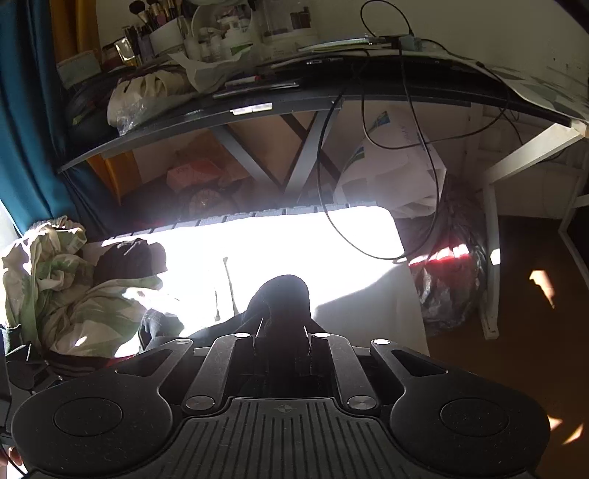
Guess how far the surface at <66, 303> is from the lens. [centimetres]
37.4 centimetres
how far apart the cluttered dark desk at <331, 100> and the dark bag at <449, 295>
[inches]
23.8 inches
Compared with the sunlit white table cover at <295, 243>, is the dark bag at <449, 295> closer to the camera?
nope
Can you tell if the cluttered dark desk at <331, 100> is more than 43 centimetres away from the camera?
nope
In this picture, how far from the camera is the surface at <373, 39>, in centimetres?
35.5 centimetres
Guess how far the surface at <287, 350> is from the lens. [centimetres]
9.5 centimetres
